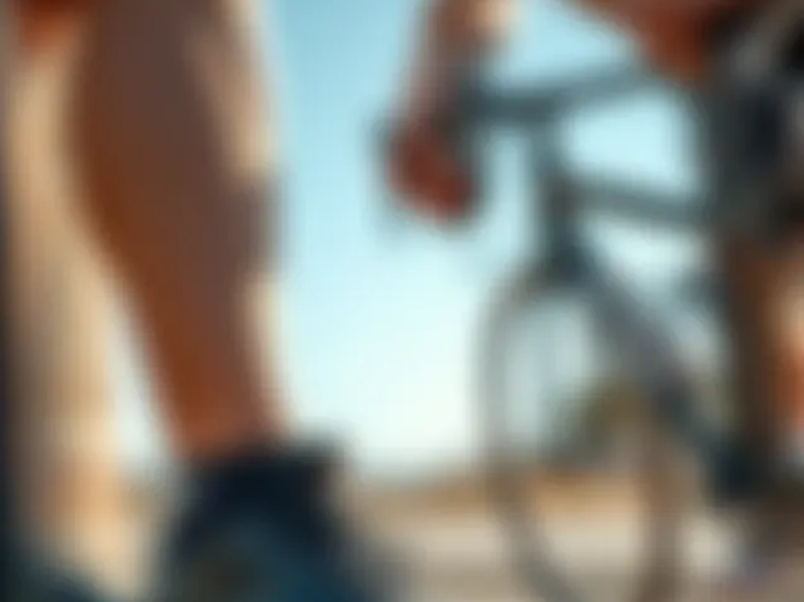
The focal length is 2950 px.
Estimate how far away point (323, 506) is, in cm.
367.8
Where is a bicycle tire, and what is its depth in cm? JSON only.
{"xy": [529, 526], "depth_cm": 519.3}
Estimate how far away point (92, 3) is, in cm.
371.2
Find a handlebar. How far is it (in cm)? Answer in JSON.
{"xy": [554, 98], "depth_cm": 453.3}
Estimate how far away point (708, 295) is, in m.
4.667
